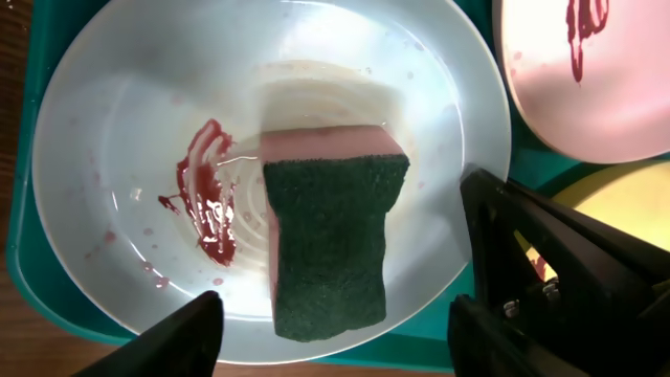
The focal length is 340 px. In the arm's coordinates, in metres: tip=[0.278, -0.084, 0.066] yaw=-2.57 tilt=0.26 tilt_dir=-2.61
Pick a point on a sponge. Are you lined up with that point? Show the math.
Sponge: at (336, 167)
Going straight down, the gripper lands at: (306, 229)
Gap right in the image ~ 0.012 m
Gap up in the image ~ 0.026 m
Image right, in the arm's axes = (cos(yaw), sin(yaw)) = (cos(-2.57), sin(-2.57)) = (-0.841, -0.541)
Image up, in the arm's axes = (-sin(yaw), cos(yaw)) = (0.541, -0.841)
Move = gap right * image right + gap up * image up = 0.012 * (-0.841, -0.541) + 0.026 * (0.541, -0.841) = (0.004, -0.028) m
New position = tip + move = (0.278, -0.084) + (0.004, -0.028) = (0.282, -0.112) m
Distance to move = sqrt(0.004**2 + (-0.028)**2) = 0.028 m
Lined up (within 0.02 m)? 0.028 >= 0.02, so no
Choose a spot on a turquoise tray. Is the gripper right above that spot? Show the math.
Turquoise tray: at (412, 349)
Going straight down, the gripper lands at: (306, 229)
Gap right in the image ~ 0.074 m
Gap up in the image ~ -0.126 m
Image right, in the arm's axes = (cos(yaw), sin(yaw)) = (cos(-2.57), sin(-2.57)) = (-0.841, -0.541)
Image up, in the arm's axes = (-sin(yaw), cos(yaw)) = (0.541, -0.841)
Move = gap right * image right + gap up * image up = 0.074 * (-0.841, -0.541) + (-0.126) * (0.541, -0.841) = (-0.130, 0.066) m
New position = tip + move = (0.278, -0.084) + (-0.130, 0.066) = (0.148, -0.018) m
Distance to move = sqrt((-0.130)**2 + 0.066**2) = 0.146 m
Lined up (within 0.02 m)? 0.146 >= 0.02, so no
